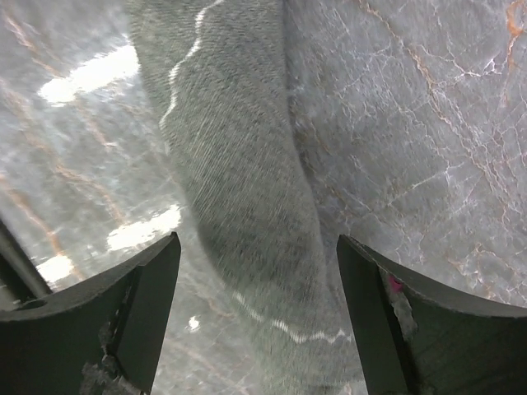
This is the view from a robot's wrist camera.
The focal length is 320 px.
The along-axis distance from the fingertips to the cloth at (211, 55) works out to 5.1 cm.
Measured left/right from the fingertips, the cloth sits 1.9 cm to the left.
